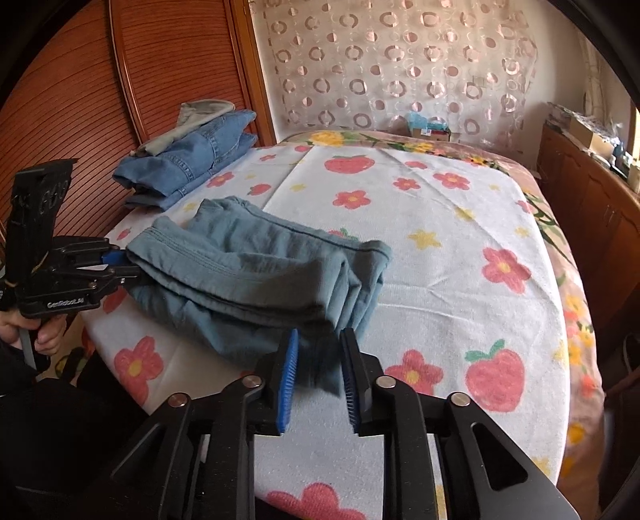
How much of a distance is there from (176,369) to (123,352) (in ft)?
0.243

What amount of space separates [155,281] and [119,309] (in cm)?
10.1

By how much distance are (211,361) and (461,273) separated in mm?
205

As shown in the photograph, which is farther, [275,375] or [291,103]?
[291,103]

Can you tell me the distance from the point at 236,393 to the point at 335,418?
0.266ft

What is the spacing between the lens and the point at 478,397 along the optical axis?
118mm

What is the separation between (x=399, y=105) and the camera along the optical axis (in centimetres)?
150.1

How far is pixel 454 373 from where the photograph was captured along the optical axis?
132 millimetres

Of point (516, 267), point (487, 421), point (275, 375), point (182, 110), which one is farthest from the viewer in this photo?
point (182, 110)

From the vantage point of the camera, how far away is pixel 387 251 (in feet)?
0.615

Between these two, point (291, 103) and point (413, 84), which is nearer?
point (413, 84)

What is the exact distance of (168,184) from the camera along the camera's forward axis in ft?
1.093

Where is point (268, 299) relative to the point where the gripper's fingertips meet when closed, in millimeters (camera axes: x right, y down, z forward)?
(-31, -22, 26)

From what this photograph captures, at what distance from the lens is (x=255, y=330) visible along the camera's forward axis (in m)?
0.159

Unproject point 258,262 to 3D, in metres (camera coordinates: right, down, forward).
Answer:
(-0.043, -0.011, 0.185)

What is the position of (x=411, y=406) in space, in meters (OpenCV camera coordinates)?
(0.029, 0.039, 0.065)

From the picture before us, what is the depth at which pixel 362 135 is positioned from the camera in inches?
47.53

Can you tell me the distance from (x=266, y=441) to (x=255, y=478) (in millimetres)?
26

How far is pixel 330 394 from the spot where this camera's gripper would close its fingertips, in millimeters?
36

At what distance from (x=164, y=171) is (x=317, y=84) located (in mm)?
1908

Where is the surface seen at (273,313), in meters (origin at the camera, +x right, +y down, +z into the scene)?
(-0.027, 0.023, 0.154)

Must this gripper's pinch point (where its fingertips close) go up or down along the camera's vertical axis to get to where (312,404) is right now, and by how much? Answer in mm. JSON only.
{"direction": "down", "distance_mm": 39}

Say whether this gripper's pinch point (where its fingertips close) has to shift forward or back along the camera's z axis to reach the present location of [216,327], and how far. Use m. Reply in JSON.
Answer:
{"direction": "forward", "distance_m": 0.037}

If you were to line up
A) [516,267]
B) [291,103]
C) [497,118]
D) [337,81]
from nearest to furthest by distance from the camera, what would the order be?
1. [516,267]
2. [497,118]
3. [337,81]
4. [291,103]

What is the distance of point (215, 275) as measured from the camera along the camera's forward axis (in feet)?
0.568

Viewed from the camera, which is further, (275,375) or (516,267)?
(516,267)

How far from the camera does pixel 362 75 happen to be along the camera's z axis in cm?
142.9
